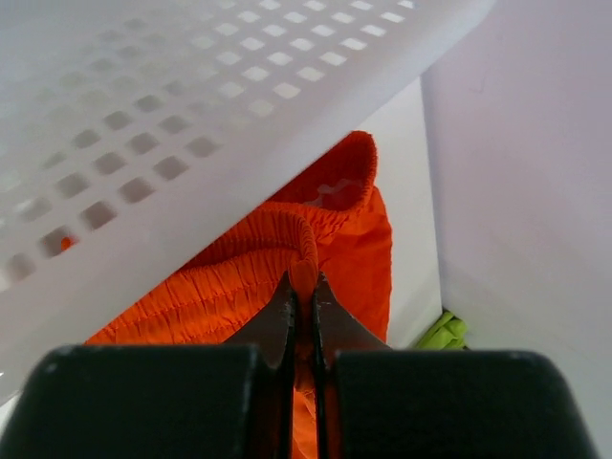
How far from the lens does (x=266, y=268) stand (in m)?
0.166

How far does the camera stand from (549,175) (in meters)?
0.302

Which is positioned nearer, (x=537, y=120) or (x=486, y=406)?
(x=486, y=406)

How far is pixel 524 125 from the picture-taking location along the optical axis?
286mm

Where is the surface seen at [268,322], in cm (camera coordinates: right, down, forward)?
(-1.0, 2.2, 9.2)

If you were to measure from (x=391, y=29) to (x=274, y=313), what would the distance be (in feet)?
0.349

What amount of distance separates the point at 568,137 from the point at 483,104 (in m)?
0.066

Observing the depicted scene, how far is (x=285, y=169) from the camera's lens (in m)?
0.110

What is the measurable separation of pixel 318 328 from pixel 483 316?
576 millimetres

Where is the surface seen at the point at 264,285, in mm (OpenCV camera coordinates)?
(-20, 23, 166)

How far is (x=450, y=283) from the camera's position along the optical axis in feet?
1.909

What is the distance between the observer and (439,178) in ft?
1.340

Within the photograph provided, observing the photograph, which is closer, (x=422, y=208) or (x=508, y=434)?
(x=508, y=434)

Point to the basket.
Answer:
(191, 115)

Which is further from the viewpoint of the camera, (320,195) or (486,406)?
(320,195)

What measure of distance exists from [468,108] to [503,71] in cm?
4.8

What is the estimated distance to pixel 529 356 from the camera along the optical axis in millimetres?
34

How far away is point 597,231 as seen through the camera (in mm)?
308
